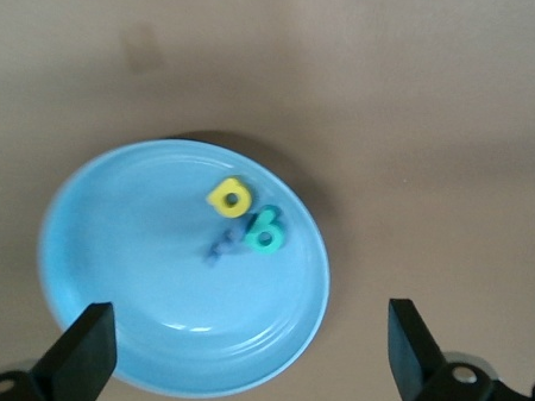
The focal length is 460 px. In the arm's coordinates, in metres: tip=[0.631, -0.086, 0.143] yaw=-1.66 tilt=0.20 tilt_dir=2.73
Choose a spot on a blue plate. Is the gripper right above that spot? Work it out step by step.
Blue plate: at (206, 329)
Going straight down, the gripper lands at: (279, 179)
Gap right in the image ≈ -0.059 m
Gap up in the image ≈ -0.128 m
Image right, in the arm's axes = (cos(yaw), sin(yaw)) = (cos(-1.66), sin(-1.66)) = (-0.089, -0.996)
Image up, in the arm's axes = (-sin(yaw), cos(yaw)) = (0.996, -0.089)
Move = gap right × image right + gap up × image up = -0.059 × (-0.089, -0.996) + (-0.128) × (0.996, -0.089) = (-0.122, 0.070) m
Goal = tip + move = (0.631, -0.086) + (-0.122, 0.070) = (0.509, -0.016) m
Distance to move = √((-0.122)² + 0.070²) = 0.141 m
Lined up (within 0.02 m)? 0.141 ≥ 0.02, so no
